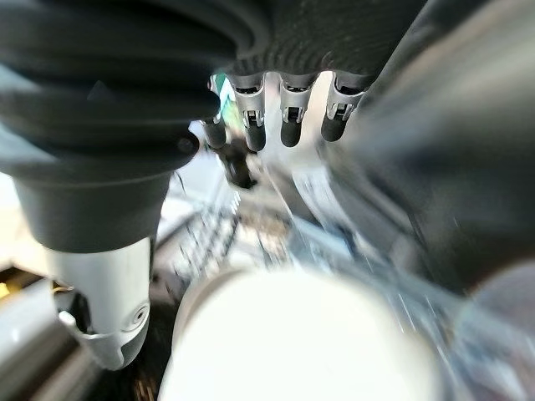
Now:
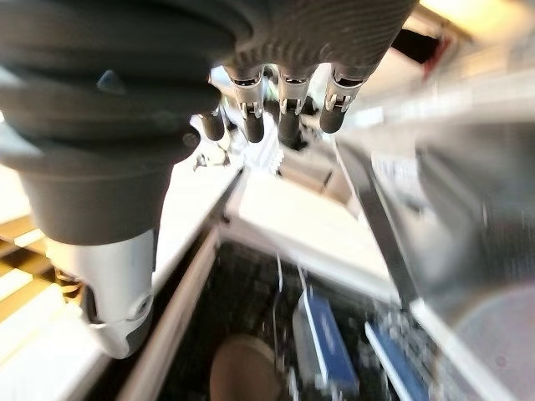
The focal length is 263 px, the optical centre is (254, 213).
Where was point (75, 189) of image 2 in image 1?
on the gripper
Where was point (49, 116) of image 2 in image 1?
on the gripper
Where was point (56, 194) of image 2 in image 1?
on the gripper
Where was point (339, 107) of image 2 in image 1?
on the gripper
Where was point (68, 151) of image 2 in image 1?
on the gripper
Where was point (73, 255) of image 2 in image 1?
on the gripper
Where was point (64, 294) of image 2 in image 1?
on the gripper
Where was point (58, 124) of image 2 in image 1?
on the gripper
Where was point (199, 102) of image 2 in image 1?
on the gripper
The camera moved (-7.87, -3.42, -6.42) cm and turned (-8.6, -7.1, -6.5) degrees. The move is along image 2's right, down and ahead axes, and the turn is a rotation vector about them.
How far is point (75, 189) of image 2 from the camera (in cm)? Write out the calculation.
Match in image 1: it moves with the camera, so can't triangulate
Estimated depth ≈ 6.0 cm
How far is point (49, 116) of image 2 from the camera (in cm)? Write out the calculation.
Match in image 1: it moves with the camera, so can't triangulate
Estimated depth ≈ 4.9 cm
